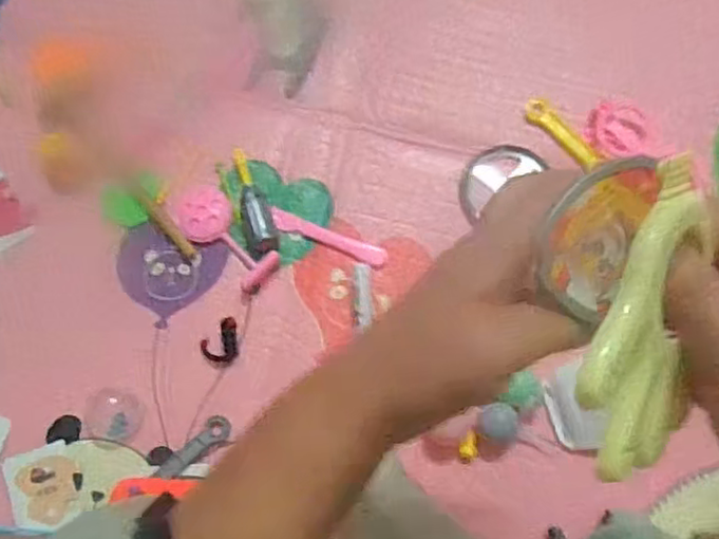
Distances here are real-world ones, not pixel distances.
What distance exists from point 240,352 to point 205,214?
0.379ft

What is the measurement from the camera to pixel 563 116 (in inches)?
23.77

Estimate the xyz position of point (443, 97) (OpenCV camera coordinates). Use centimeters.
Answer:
(7.1, -14.1, 61.5)

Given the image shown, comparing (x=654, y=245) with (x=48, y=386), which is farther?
(x=48, y=386)

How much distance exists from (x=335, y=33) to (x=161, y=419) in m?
0.36

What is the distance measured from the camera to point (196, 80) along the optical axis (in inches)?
24.20

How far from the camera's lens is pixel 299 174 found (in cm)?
59.8

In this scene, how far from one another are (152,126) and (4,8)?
188 millimetres

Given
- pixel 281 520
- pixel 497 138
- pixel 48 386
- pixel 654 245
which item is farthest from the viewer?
pixel 497 138

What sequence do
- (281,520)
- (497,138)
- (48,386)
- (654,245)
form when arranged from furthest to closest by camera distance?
(497,138) > (48,386) > (281,520) > (654,245)

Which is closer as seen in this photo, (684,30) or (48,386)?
(48,386)

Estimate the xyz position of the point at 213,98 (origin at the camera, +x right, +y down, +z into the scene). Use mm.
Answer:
(-122, -140, 610)

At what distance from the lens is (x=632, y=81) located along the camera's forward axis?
61.8 centimetres

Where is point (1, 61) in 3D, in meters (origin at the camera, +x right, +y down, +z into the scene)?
(-0.311, -0.177, 0.633)

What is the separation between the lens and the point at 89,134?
60.3 centimetres

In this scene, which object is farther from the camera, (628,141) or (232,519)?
(628,141)

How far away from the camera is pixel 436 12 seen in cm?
63.4

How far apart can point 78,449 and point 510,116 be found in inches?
17.32

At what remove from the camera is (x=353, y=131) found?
61.3cm

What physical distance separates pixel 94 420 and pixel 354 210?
0.871ft

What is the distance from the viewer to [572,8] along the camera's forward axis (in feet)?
2.08

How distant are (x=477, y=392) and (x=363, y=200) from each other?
0.36 m

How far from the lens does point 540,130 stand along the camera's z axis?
0.60 m
